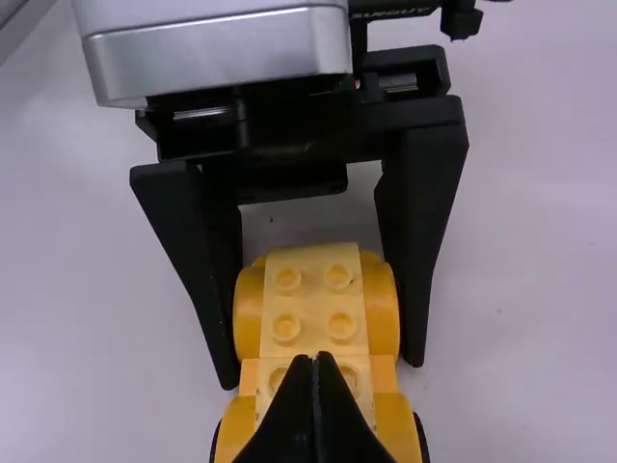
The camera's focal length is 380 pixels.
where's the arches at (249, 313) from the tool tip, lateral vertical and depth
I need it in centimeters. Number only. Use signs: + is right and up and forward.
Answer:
(-1.9, 0.1, 2.4)
